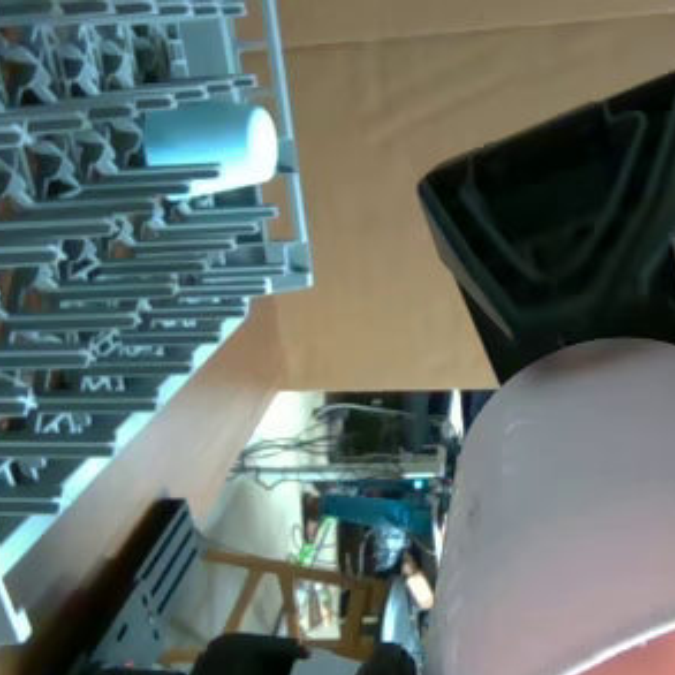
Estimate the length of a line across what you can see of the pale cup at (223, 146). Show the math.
Actual size ≈ 10.2 cm
Edge pixels: (143, 155), (278, 140)
Apparent size = √((278 − 143)² + (155 − 140)²) = 136 px
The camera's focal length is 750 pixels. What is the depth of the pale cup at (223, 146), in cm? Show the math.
Distance from the camera = focal length × actual size / apparent size = 750 × 10.2 / 136 = 56.2 cm
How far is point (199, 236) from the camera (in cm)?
60.6
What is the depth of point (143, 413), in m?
0.473
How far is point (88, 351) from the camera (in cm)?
38.4
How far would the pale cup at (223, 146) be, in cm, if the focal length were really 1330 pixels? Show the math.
Distance from the camera = focal length × actual size / apparent size = 1330 × 10.2 / 136 = 99.7 cm
